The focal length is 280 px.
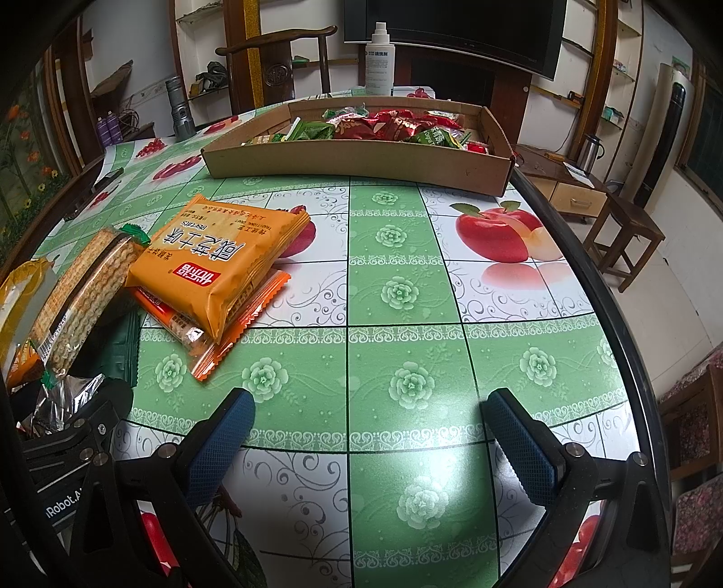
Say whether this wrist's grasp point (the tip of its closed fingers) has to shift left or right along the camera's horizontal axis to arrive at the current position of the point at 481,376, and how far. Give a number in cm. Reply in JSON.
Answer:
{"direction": "right", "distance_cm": 5.2}

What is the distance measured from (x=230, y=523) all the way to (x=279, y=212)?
0.490ft

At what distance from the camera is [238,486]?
0.294ft

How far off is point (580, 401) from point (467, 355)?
0.070m

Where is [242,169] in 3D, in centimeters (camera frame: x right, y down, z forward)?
(-12.8, -14.4, 23.6)

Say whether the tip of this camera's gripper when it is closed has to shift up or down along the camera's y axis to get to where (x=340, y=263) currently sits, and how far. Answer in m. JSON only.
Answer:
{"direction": "up", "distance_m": 0.066}

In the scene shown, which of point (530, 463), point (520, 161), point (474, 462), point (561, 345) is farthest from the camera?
point (520, 161)

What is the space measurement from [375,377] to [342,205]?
0.457ft

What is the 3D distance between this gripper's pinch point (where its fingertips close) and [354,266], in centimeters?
7.2

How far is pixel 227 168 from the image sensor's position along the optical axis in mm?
235

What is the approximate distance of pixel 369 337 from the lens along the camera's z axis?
0.134 metres

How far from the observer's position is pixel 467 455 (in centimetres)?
9.9

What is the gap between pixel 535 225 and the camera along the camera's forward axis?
0.190 meters

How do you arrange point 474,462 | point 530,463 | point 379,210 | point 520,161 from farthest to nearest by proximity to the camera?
1. point 520,161
2. point 379,210
3. point 474,462
4. point 530,463

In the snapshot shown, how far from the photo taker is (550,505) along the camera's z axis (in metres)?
0.050

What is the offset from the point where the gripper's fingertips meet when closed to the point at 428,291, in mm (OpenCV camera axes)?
(32, -47, 22)

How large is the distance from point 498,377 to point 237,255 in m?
0.134

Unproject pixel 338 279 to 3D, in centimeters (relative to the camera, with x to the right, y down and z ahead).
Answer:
(-1.7, -1.8, 15.7)

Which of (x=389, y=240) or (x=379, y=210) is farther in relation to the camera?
(x=379, y=210)

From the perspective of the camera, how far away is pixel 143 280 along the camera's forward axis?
0.110m

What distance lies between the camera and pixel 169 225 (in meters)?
0.133

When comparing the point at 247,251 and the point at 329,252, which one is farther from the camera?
the point at 329,252

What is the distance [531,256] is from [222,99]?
5.419 ft

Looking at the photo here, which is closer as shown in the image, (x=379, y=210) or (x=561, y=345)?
(x=561, y=345)

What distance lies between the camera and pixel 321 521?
0.275ft

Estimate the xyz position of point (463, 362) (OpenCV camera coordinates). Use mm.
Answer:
(45, 24, 125)

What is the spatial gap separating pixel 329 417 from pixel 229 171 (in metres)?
0.264
